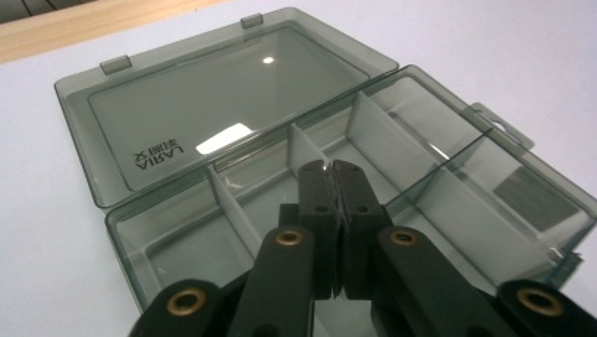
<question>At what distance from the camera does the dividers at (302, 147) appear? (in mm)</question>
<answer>Depth: 171 mm.</answer>
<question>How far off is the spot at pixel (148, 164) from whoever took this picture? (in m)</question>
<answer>About 0.176 m from the camera.</answer>
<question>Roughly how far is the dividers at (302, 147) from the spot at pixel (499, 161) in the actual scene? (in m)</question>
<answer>Somewhere around 0.118 m.</answer>
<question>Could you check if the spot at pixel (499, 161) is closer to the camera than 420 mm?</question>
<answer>Yes.</answer>
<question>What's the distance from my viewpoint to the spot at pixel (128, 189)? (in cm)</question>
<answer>17.2 cm, roughly.</answer>
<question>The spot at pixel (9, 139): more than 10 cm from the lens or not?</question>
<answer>Yes.</answer>
